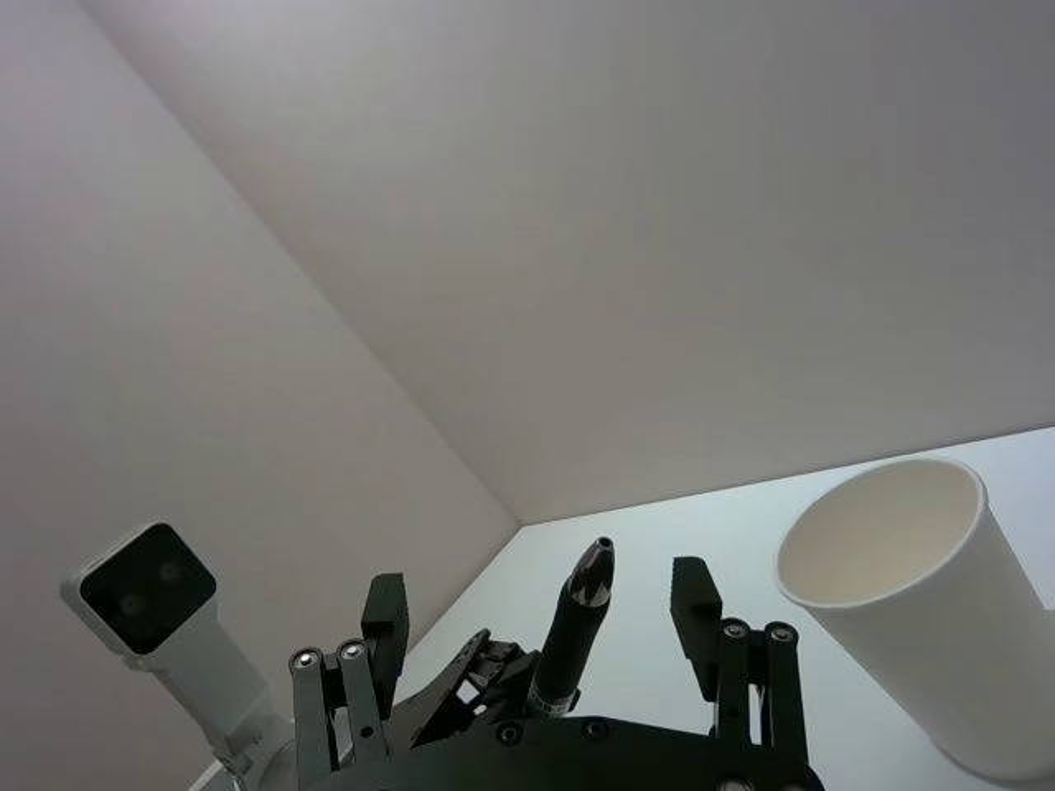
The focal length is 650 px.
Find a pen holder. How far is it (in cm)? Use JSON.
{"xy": [899, 561], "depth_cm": 29.4}
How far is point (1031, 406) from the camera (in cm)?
41.3
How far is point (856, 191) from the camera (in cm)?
39.7
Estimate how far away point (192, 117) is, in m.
0.792
